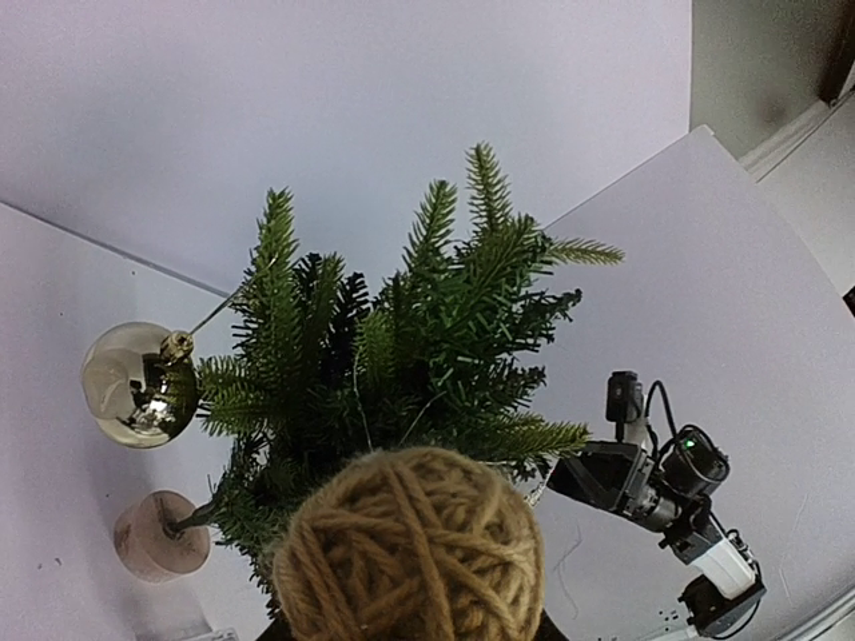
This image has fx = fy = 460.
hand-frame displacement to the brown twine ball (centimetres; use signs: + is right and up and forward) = 0.1, 3.3, -2.3
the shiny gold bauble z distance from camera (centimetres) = 16.3
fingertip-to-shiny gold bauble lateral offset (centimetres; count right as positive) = -11.3
